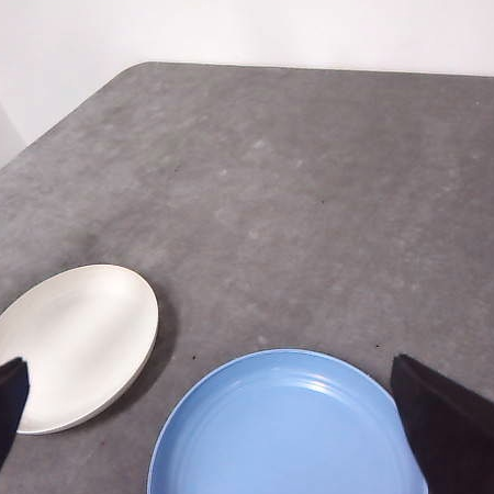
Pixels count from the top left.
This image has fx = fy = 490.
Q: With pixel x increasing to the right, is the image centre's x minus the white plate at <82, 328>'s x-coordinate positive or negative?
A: positive
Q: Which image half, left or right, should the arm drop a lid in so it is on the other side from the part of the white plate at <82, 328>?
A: right
